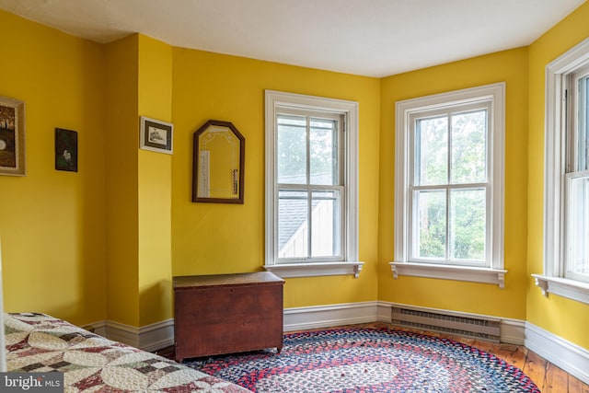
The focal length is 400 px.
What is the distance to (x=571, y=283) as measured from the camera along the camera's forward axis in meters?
2.69

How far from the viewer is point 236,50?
344 centimetres

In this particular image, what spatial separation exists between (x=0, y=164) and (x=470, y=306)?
12.6 feet

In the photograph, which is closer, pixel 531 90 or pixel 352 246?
pixel 531 90

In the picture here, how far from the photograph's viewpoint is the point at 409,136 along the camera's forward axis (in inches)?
155

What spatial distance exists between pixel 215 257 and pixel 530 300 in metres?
2.65

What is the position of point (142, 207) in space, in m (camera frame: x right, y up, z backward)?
(-1.19, -0.09, -3.10)

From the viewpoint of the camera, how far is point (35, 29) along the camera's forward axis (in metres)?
2.87

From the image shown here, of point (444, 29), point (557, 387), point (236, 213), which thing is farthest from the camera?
point (236, 213)

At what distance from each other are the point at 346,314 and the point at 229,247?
4.46ft

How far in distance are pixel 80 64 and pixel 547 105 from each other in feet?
11.9

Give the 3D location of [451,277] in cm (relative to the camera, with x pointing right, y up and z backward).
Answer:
(143, -74, -362)

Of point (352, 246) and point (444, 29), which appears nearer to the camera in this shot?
point (444, 29)

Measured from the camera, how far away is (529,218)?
3.27 metres

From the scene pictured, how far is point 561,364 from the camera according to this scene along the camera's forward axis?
2824 mm

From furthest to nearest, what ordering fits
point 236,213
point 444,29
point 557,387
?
point 236,213 > point 444,29 > point 557,387

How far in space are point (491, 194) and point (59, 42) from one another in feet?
12.2

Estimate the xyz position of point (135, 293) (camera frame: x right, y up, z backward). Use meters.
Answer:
(-1.24, -0.75, -3.09)

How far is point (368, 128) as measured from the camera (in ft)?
13.3

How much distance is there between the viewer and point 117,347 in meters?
1.57

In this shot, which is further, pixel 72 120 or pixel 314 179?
pixel 314 179

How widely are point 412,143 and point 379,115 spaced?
453mm

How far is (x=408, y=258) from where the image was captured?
3.92 metres
